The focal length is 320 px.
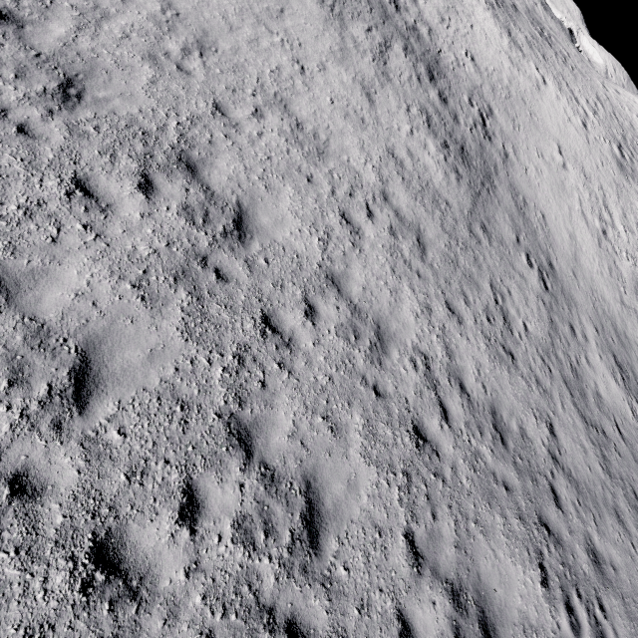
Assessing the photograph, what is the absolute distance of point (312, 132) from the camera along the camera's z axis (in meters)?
9.52

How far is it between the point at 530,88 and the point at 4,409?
30481 millimetres

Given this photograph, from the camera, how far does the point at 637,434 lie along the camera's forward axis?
12.4 m

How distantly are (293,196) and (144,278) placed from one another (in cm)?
427

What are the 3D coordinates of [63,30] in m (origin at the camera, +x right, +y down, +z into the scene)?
(-5.43, -6.13, 6.77)

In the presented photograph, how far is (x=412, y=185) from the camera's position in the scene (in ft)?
36.2

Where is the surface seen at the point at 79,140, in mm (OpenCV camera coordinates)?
(-4527, -3379, 6023)

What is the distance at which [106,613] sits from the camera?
3.76 m

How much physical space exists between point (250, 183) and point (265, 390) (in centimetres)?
493

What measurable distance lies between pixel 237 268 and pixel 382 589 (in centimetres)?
632

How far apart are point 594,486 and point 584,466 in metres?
0.59

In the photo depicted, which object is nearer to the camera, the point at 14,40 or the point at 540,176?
the point at 14,40

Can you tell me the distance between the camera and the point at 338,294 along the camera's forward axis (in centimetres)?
764

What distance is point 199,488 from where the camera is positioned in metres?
4.71

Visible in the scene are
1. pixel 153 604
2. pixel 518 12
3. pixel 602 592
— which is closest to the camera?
pixel 153 604

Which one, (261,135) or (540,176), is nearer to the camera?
(261,135)

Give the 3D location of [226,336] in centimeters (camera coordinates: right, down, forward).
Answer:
(-169, 32, 586)

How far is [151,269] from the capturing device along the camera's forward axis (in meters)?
5.67

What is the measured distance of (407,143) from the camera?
11.8 metres

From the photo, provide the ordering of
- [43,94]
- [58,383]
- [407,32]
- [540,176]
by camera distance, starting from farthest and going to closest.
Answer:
[540,176], [407,32], [43,94], [58,383]

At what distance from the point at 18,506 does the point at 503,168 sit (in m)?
19.4

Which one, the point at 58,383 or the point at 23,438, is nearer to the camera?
the point at 23,438

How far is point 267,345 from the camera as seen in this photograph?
6188 millimetres
